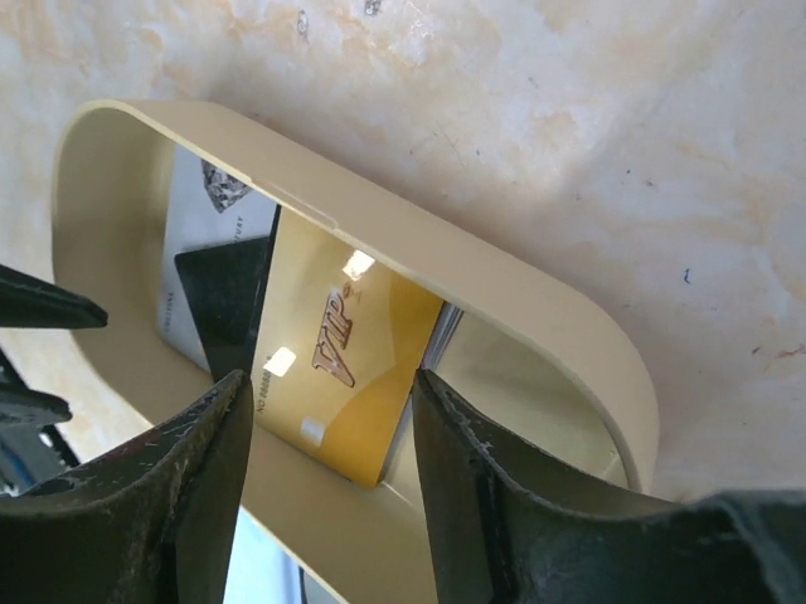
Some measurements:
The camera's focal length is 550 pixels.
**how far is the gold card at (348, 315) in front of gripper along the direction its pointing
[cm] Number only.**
1.9

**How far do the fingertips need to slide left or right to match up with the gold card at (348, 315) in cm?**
0.4 right

